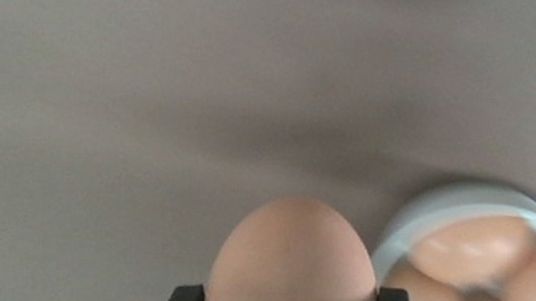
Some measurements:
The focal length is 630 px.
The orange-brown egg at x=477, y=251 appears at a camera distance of 0.288 metres.
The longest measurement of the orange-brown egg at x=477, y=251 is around 0.058 metres.
